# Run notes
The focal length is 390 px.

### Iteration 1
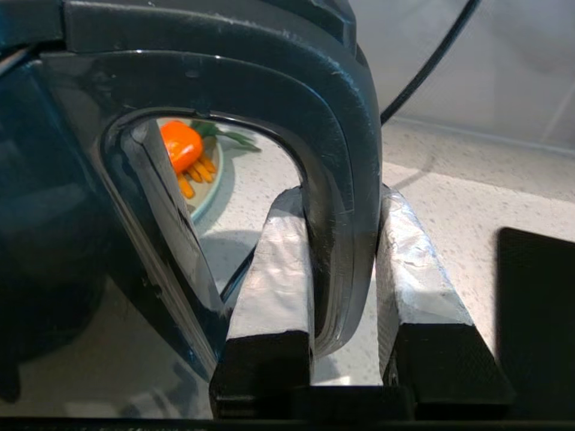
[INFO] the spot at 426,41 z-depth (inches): 11.1
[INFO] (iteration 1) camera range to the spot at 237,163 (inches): 15.4

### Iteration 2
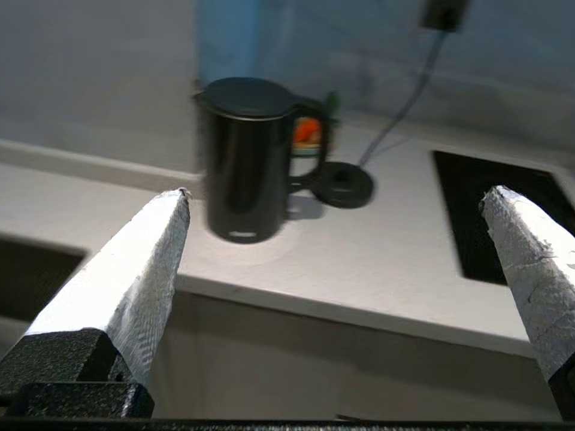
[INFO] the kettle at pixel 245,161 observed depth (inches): 21.4
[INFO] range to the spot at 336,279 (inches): 24.0
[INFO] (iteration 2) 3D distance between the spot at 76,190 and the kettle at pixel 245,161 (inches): 13.1
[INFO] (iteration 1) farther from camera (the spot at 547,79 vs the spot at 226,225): spot at 226,225
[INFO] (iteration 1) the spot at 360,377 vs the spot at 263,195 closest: spot at 360,377
